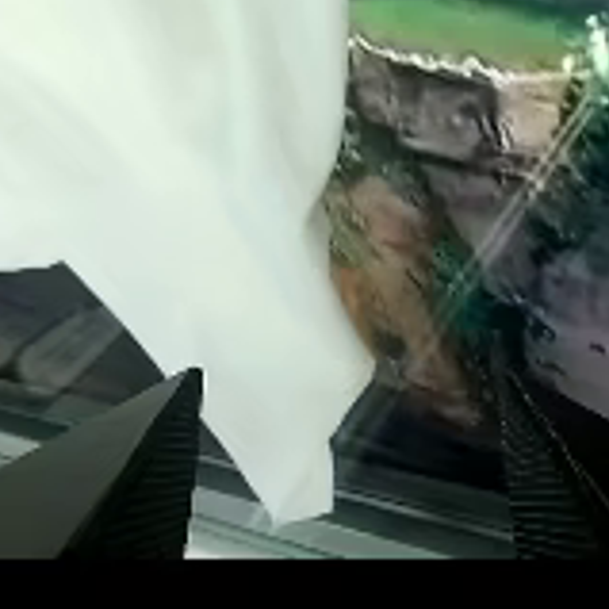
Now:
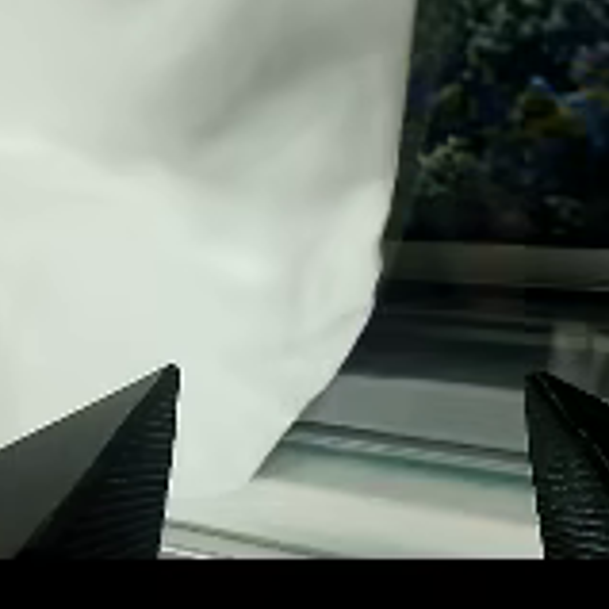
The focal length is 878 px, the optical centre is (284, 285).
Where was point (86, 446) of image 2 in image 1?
on the gripper
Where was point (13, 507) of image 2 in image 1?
on the gripper
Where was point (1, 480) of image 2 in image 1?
on the gripper
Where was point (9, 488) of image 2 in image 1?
on the gripper
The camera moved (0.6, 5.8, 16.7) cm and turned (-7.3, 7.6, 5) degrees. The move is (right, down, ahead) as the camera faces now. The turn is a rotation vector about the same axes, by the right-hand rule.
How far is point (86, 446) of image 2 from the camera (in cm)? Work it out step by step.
In image 1: it moves with the camera, so can't triangulate
Depth by eye: about 13.8 cm
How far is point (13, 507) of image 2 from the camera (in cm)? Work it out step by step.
In image 1: it moves with the camera, so can't triangulate
Depth by eye: about 11.8 cm
